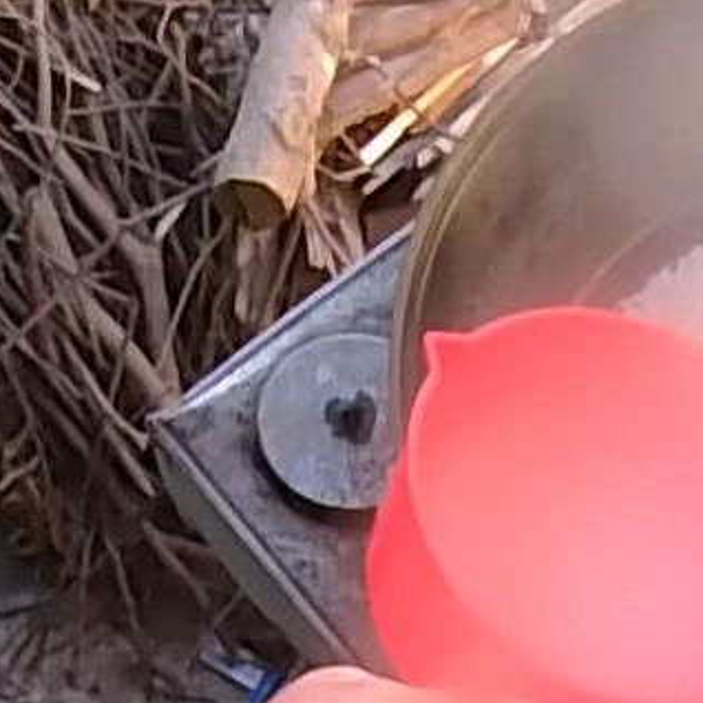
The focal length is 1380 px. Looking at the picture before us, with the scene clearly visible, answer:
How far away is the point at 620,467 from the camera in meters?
0.531

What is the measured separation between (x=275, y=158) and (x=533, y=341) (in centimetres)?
67.2

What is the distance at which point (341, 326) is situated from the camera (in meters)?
0.799

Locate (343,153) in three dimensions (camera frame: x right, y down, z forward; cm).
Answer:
(-0.8, -19.2, 134.3)

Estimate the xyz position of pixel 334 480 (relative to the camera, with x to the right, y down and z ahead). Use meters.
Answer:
(-0.009, 0.070, 0.751)

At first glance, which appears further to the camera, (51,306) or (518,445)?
(51,306)

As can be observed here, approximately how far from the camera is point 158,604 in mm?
1352

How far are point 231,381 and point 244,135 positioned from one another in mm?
462

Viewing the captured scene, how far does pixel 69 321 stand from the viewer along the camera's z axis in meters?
1.314

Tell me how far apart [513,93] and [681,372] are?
221mm

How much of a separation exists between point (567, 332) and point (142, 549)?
0.874m

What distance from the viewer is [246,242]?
1340 mm

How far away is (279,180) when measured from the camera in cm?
117.7

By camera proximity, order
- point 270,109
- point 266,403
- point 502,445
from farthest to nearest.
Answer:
point 270,109 > point 266,403 > point 502,445

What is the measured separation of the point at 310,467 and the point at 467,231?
0.517ft

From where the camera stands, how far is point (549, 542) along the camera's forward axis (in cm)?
52.0

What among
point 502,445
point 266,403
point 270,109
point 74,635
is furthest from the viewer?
point 74,635

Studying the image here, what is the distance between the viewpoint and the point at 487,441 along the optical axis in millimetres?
530

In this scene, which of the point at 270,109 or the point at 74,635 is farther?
the point at 74,635

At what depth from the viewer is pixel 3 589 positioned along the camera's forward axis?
1400mm

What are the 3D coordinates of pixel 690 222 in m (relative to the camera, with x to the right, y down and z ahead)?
(0.194, -0.074, 0.795)

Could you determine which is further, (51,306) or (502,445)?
(51,306)

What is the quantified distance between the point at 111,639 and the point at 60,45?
23.41 inches
